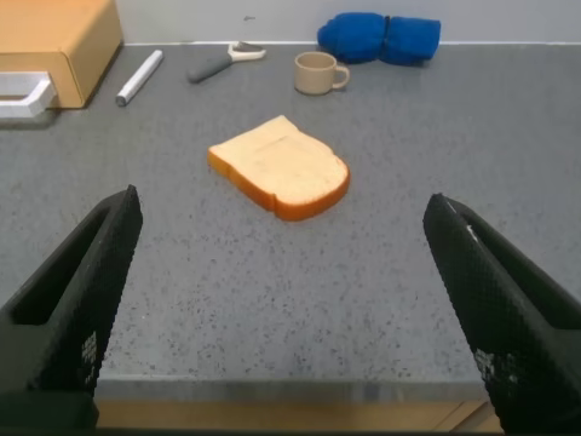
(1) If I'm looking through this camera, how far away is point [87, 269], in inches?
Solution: 3.3in
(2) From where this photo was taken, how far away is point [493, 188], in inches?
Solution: 16.6in
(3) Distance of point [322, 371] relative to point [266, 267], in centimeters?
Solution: 9.8cm
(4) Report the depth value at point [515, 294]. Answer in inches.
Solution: 3.4in
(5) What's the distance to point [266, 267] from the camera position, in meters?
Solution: 0.335m
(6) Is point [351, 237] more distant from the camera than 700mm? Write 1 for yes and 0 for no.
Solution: 0
